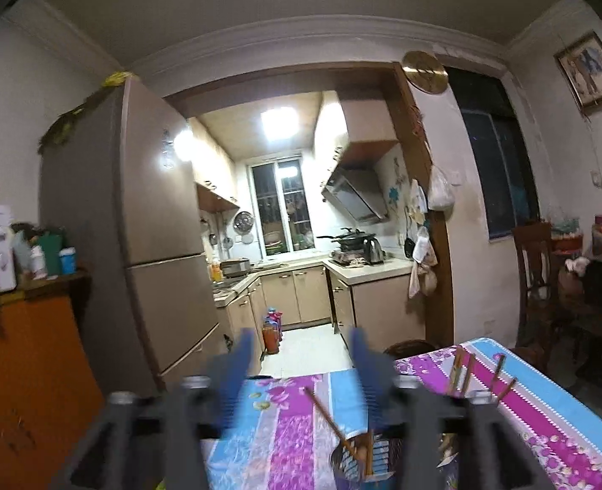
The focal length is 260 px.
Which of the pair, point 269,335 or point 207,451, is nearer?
point 207,451

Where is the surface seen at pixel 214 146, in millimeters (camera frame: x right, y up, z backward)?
(-913, 1065, -2541)

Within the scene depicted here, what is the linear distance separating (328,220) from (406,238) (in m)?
1.765

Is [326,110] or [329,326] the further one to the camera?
[329,326]

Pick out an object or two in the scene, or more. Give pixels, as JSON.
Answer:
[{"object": "wooden chair", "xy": [534, 280]}]

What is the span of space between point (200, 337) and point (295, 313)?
218.2 centimetres

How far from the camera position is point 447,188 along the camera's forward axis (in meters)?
1.288

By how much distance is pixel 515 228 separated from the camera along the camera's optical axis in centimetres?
138.2

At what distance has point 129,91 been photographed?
653mm

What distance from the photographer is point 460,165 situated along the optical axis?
134.2cm

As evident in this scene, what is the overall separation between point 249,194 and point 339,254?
1.760 meters

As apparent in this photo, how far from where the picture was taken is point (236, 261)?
114.22 inches

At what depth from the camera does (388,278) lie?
5.301 ft

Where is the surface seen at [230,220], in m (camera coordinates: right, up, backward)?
(-0.958, 0.341, -3.434)

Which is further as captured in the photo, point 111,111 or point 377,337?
point 377,337

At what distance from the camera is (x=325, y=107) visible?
202.8cm

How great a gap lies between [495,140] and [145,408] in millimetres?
2244

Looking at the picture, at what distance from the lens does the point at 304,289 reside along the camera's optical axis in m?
3.033
